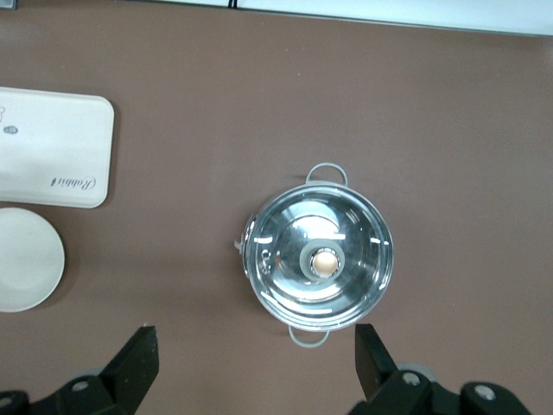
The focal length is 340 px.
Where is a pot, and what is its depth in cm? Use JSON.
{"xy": [320, 259], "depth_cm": 50.3}
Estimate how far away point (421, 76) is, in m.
0.685
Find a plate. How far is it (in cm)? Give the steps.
Pixel: (26, 259)
Opposite edges: (32, 212), (32, 307)
Apparent span = 307 - 212 = 95 px
Real span ≈ 18.3 cm
Depth = focal length × real span / apparent span = 340 × 18.3 / 95 = 65.5 cm
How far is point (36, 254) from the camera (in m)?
0.653
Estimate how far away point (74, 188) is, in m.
0.659
